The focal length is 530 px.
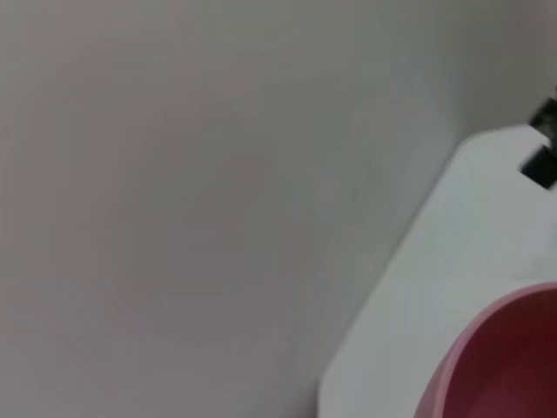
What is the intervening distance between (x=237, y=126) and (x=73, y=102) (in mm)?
126

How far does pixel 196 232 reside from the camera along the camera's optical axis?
38.8cm

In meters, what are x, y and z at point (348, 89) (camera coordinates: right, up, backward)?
(0.071, 0.115, -0.499)

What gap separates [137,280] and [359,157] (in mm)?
256

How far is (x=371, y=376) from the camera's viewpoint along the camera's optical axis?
17.44 inches

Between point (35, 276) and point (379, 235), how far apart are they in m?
0.338

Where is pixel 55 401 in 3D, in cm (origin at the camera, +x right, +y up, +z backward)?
(-12.8, -11.3, -31.7)

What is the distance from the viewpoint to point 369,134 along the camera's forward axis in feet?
1.723

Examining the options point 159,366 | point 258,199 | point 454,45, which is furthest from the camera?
point 454,45

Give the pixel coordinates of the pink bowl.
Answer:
(500,360)

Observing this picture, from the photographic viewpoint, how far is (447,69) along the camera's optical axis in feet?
2.033

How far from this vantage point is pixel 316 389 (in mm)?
475

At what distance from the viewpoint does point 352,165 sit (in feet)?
1.667

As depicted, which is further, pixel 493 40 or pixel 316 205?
pixel 493 40

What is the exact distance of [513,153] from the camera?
595 millimetres

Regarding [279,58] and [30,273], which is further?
[279,58]

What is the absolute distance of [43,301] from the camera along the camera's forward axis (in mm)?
312

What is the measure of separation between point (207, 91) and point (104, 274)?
0.490ft
